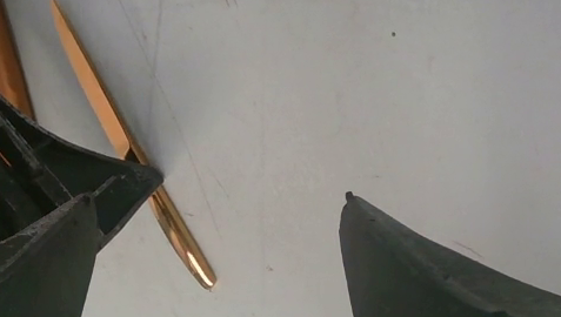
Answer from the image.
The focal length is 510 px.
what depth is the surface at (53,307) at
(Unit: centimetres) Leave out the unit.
10.5
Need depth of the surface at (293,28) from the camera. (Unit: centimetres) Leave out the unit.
24.7
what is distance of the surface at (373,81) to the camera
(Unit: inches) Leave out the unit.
9.5
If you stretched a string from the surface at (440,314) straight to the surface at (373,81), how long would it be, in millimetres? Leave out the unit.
168
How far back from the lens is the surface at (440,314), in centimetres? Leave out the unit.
8.6
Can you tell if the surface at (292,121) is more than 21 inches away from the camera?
No.
